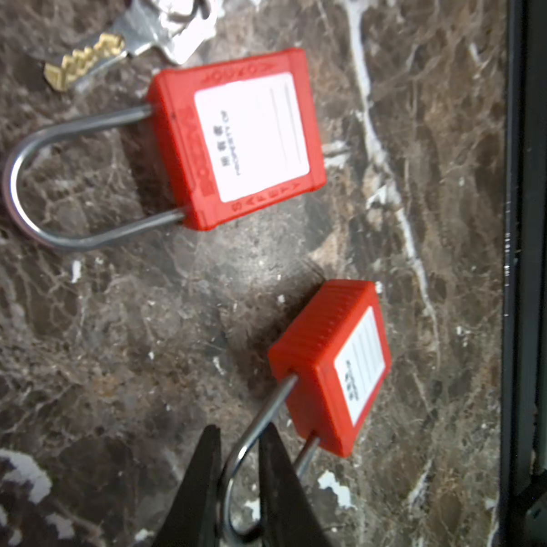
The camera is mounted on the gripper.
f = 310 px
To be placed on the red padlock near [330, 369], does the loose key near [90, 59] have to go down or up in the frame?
Down

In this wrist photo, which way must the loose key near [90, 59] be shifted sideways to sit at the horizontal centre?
Right

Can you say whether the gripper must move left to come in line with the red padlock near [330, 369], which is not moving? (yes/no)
No

